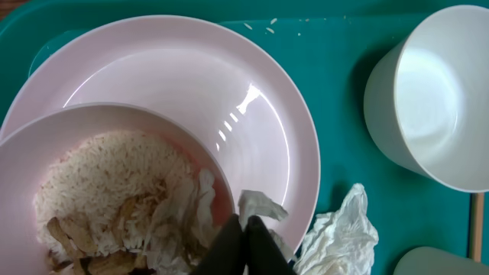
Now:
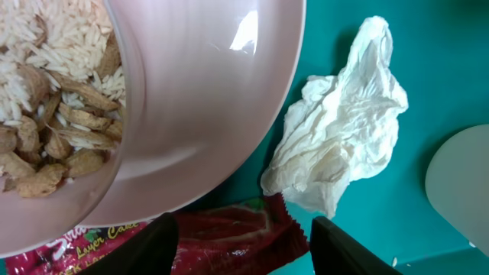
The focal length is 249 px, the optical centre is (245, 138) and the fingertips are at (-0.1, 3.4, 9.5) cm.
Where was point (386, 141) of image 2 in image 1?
[367, 263]
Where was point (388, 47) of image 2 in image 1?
[365, 201]
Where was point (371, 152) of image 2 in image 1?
[357, 268]
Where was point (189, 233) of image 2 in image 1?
out of view
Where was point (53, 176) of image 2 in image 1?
out of view
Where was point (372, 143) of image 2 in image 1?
[358, 262]
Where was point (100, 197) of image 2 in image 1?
out of view
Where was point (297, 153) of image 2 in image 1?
[309, 268]
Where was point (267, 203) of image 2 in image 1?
out of view
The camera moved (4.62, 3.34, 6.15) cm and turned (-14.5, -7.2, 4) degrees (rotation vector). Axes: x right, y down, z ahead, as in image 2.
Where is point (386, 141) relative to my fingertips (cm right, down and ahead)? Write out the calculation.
In image 1: (367, 263)
Lens distortion: small
Without the rotation = (367, 263) rotated by (14.5, 7.2, -4) degrees = (402, 188)
Shift in y = 188 − 141 = 47 px
Pixels from centre = 188 − 138 = 50 px
Depth = (focal length × move down − pixels from centre × move ahead) ÷ shift = (249 × 3.34 − 50 × 6.15) ÷ 47 = (831.66 − 307.5) ÷ 47 = 524.16 ÷ 47 = 11.2 cm
Right of the camera = (x − centre x) × depth ÷ focal length = (386 − 245) × 11.2 ÷ 249 = 6.3 cm
Down from the camera = (y − centre y) × depth ÷ focal length = (141 − 138) × 11.2 ÷ 249 = 0.1 cm
From the fingertips = (right, down, depth) − fingertips = (6.3, 0.1, 11.2) − (-0.1, 3.4, 9.5) = (6.4, -3.3, 1.7) cm
If I closed now, would that point be between the fingertips? no
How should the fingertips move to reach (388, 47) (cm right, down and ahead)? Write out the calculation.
In image 1: (365, 201)
Lens distortion: small
Without the rotation = (365, 201) rotated by (14.5, 7.2, -4) degrees = (404, 129)
Shift in y = 129 − 47 = 82 px
Pixels from centre = 129 − 138 = -9 px
Depth = (focal length × move down − pixels from centre × move ahead) ÷ shift = (249 × 3.34 − (-9) × 6.15) ÷ 82 = (831.66 − (-55.35)) ÷ 82 = 887.01 ÷ 82 = 10.8 cm
Right of the camera = (x − centre x) × depth ÷ focal length = (388 − 245) × 10.8 ÷ 249 = 6.2 cm
Down from the camera = (y − centre y) × depth ÷ focal length = (47 − 138) × 10.8 ÷ 249 = -3.9 cm
From the fingertips = (right, down, depth) − fingertips = (6.2, -3.9, 10.8) − (-0.1, 3.4, 9.5) = (6.3, -7.3, 1.3) cm
If I closed now, would that point be between the fingertips? no
